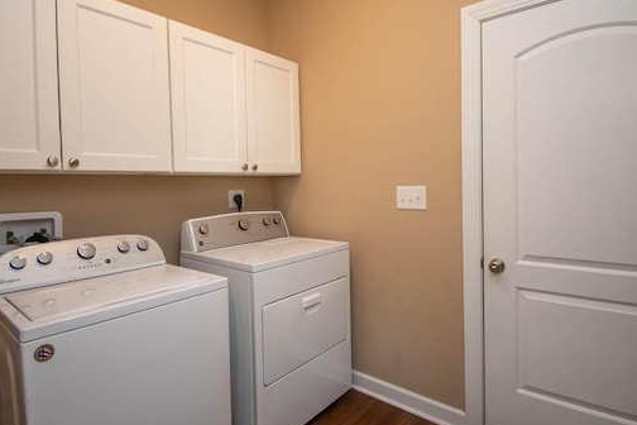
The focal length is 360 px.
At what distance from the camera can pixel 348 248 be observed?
212 cm

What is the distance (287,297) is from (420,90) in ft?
4.09

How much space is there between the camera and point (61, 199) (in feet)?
5.47

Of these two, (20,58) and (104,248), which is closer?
(20,58)

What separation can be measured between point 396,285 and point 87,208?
1.62 m

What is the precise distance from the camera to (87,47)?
143cm

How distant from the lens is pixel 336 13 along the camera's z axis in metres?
2.15

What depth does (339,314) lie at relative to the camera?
80.8 inches

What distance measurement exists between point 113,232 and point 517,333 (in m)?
1.99

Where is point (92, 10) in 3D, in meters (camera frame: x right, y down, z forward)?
(-0.90, -0.81, 1.43)

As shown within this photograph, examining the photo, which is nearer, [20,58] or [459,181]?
[20,58]

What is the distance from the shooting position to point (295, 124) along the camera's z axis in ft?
7.64

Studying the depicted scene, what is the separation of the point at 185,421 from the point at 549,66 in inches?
79.3

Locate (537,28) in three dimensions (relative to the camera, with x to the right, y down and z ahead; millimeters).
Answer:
(941, -789, 1483)

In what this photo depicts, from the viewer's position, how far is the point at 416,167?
189 centimetres

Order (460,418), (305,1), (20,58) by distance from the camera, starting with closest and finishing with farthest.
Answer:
(20,58)
(460,418)
(305,1)

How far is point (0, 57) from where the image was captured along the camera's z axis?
1.26 metres

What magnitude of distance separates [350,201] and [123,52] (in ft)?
4.47

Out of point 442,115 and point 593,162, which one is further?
point 442,115

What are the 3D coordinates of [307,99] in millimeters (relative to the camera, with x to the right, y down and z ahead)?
(-67, -745, 2333)

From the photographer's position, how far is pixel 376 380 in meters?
2.15

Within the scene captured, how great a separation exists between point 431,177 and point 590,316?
0.89 m

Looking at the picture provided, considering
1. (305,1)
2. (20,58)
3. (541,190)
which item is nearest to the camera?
(20,58)
